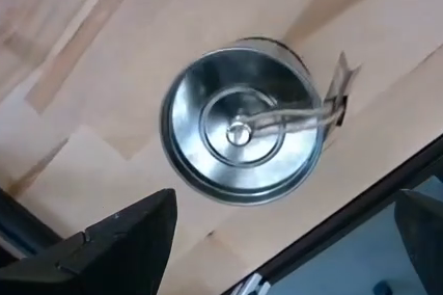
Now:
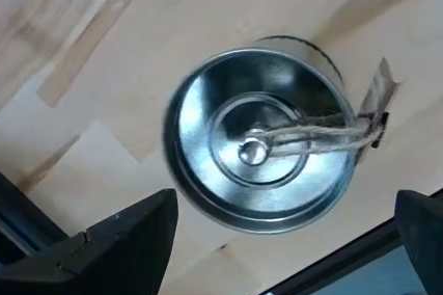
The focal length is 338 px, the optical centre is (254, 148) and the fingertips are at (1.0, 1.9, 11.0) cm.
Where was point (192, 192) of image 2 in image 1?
[187, 174]
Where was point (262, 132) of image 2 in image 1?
[245, 118]
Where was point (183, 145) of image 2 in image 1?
[176, 135]
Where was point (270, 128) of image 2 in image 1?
[251, 114]
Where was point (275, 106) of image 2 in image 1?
[255, 95]
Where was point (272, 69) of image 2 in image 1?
[251, 63]
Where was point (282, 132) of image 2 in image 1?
[262, 117]
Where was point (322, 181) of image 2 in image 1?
[297, 157]
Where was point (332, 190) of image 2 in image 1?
[306, 164]
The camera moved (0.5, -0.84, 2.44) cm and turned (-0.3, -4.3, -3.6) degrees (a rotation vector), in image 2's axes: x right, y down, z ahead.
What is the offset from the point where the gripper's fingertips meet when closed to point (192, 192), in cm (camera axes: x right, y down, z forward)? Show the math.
Match in image 1: (187, 174)
Lens distortion: small
Corrected for the turn = (187, 174) rotated by (0.3, 4.3, 3.6) degrees = (212, 169)
Disparity in y = 169 − 192 = -23 px
Pixels from centre = 169 − 148 = 21 px
Depth = (focal length × move down − pixels from centre × move ahead) / disparity = (338 × (-0.84) − 21 × 2.44) / (-23) = (-283.92 − 51.24) / (-23) = -335.16 / (-23) = 14.6 cm
Right of the camera = (x − centre x) × depth / focal length = (192 − 254) × 14.6 / 338 = -2.7 cm
Down from the camera = (y − centre y) × depth / focal length = (192 − 148) × 14.6 / 338 = 1.9 cm
Offset = (right, down, depth) − fingertips = (-2.7, 1.9, 14.6) − (1.0, 1.9, 11.0) = (-3.7, 0.0, 3.6) cm
Between the fingers? no
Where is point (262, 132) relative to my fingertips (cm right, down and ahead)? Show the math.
Match in image 1: (245, 118)
Lens distortion: small
Corrected for the turn = (245, 118) rotated by (0.3, 4.3, 3.6) degrees = (272, 116)
Disparity in y = 116 − 132 = -16 px
Pixels from centre = 116 − 148 = -32 px
Depth = (focal length × move down − pixels from centre × move ahead) / disparity = (338 × (-0.84) − (-32) × 2.44) / (-16) = (-283.92 − (-78.08)) / (-16) = -205.84 / (-16) = 12.9 cm
Right of the camera = (x − centre x) × depth / focal length = (262 − 254) × 12.9 / 338 = 0.3 cm
Down from the camera = (y − centre y) × depth / focal length = (132 − 148) × 12.9 / 338 = -0.6 cm
Offset = (right, down, depth) − fingertips = (0.3, -0.6, 12.9) − (1.0, 1.9, 11.0) = (-0.7, -2.5, 1.9) cm
Between the fingers? no
